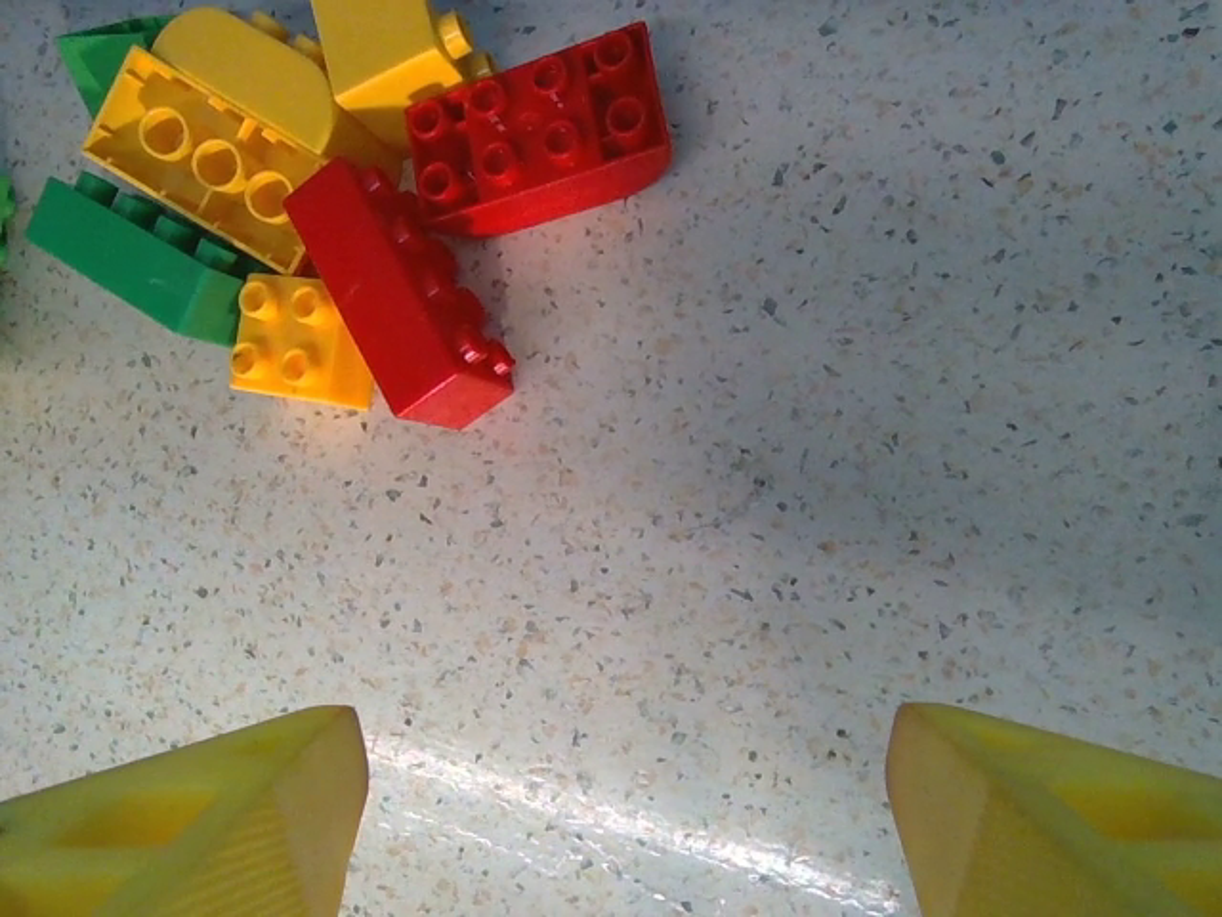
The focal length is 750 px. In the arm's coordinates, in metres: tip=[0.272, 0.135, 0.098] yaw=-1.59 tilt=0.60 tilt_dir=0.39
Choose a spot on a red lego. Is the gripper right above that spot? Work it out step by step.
Red lego: pixel (562, 134)
Where the gripper would land: (722, 641)
Error right in the picture ~ -0.031 m
Error up in the picture ~ 0.117 m
Picture right, in the arm's axes = (cos(yaw), sin(yaw)) = (cos(-1.59), sin(-1.59)) = (-0.019, -1.000)
Picture up, in the arm's axes = (-sin(yaw), cos(yaw)) = (1.000, -0.019)
Move = error right * picture right + error up * picture up = -0.031 * (-0.019, -1.000) + 0.117 * (1.000, -0.019) = (0.118, 0.029) m
Target = tip + move = (0.272, 0.135) + (0.118, 0.029) = (0.390, 0.164) m
Distance to move = sqrt(0.118**2 + 0.029**2) = 0.122 m
Lined up (within 0.02 m)? 0.122 >= 0.02, so no
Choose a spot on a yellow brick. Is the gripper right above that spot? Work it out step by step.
Yellow brick: pixel (294, 352)
Where the gripper would land: (722, 641)
Error right in the picture ~ -0.102 m
Error up in the picture ~ 0.072 m
Picture right, in the arm's axes = (cos(yaw), sin(yaw)) = (cos(-1.59), sin(-1.59)) = (-0.019, -1.000)
Picture up, in the arm's axes = (-sin(yaw), cos(yaw)) = (1.000, -0.019)
Move = error right * picture right + error up * picture up = -0.102 * (-0.019, -1.000) + 0.072 * (1.000, -0.019) = (0.074, 0.101) m
Target = tip + move = (0.272, 0.135) + (0.074, 0.101) = (0.346, 0.236) m
Distance to move = sqrt(0.074**2 + 0.101**2) = 0.125 m
Lined up (within 0.02 m)? 0.125 >= 0.02, so no
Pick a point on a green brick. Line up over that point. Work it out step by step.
Green brick: pixel (134, 247)
Where the gripper would land: (722, 641)
Error right in the picture ~ -0.146 m
Error up in the picture ~ 0.101 m
Picture right, in the arm's axes = (cos(yaw), sin(yaw)) = (cos(-1.59), sin(-1.59)) = (-0.019, -1.000)
Picture up, in the arm's axes = (-sin(yaw), cos(yaw)) = (1.000, -0.019)
Move = error right * picture right + error up * picture up = -0.146 * (-0.019, -1.000) + 0.101 * (1.000, -0.019) = (0.104, 0.144) m
Target = tip + move = (0.272, 0.135) + (0.104, 0.144) = (0.376, 0.279) m
Distance to move = sqrt(0.104**2 + 0.144**2) = 0.178 m
Lined up to begin with (within 0.02 m)? 0.178 >= 0.02, so no
